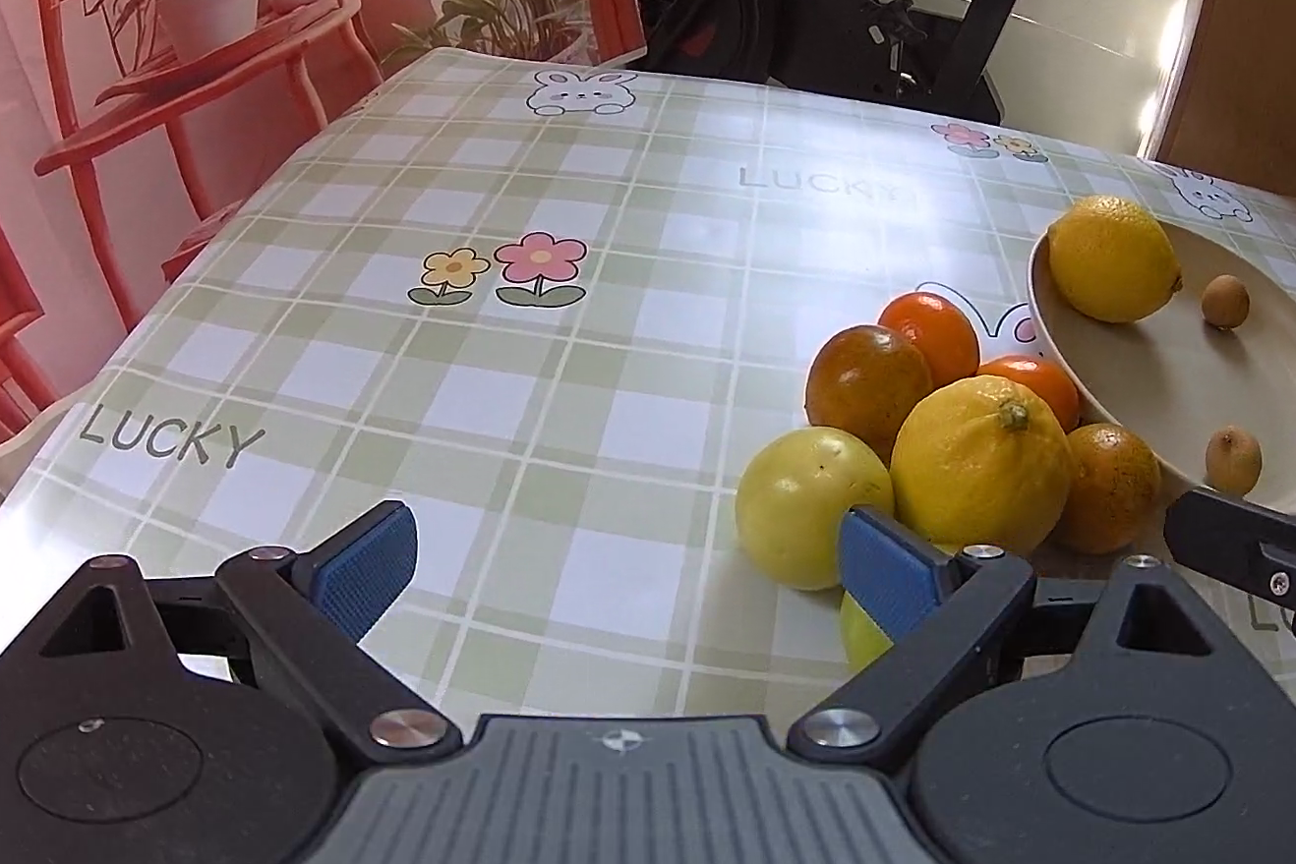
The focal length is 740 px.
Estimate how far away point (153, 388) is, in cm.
26.5
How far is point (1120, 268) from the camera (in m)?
0.256
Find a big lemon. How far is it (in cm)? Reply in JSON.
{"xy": [979, 466], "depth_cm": 17.1}
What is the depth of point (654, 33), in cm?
122.2
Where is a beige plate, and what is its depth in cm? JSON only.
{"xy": [1170, 377], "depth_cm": 25.9}
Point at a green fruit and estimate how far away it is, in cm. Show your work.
Pixel: (804, 480)
Edges: (758, 567), (858, 440)
Size in pixels = sqrt((858 - 758)^2 + (567 - 440)^2) = 162 px
Actual size ≈ 4.4 cm
Distance = focal length * actual size / size in pixels = 740 * 4.4 / 162 = 20.1 cm
